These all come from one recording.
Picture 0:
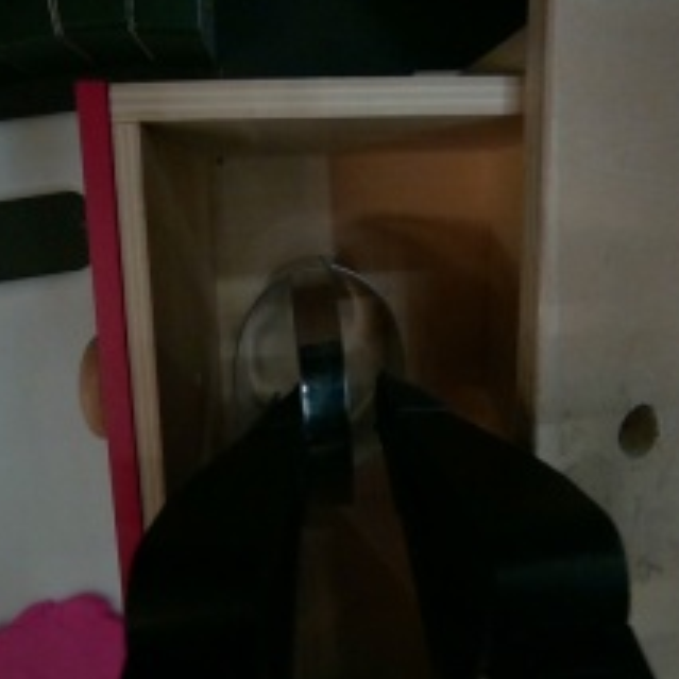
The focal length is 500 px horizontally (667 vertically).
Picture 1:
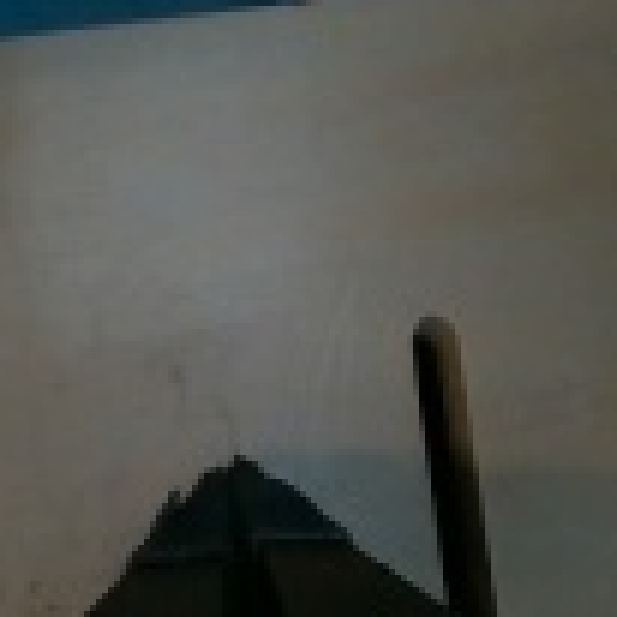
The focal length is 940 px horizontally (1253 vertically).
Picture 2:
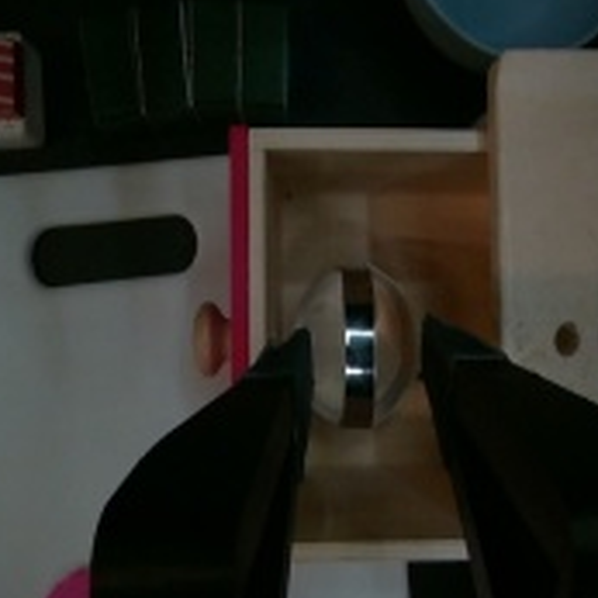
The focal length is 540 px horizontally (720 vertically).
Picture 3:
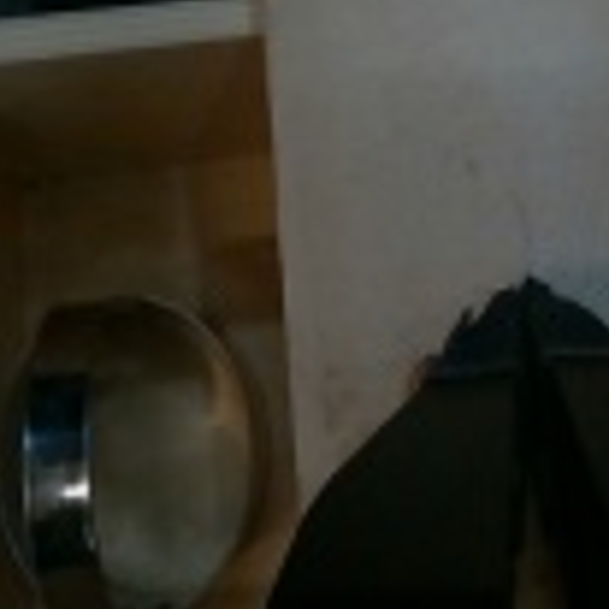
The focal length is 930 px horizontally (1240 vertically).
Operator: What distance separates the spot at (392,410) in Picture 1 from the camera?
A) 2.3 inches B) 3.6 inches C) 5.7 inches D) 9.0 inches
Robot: C) 5.7 inches
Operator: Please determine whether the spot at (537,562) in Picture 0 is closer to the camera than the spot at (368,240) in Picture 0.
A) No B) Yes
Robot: B) Yes
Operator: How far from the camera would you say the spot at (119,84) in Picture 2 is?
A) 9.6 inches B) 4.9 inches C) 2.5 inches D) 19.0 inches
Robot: A) 9.6 inches
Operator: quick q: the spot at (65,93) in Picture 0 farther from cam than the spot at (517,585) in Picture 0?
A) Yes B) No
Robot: A) Yes
